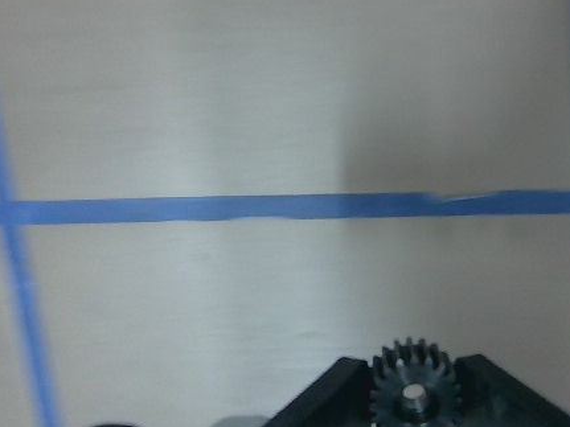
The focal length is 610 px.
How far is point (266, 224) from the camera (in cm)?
24.8
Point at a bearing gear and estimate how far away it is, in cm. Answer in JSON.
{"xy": [414, 406], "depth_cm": 13.4}
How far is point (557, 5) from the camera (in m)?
0.22
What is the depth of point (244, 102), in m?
0.24
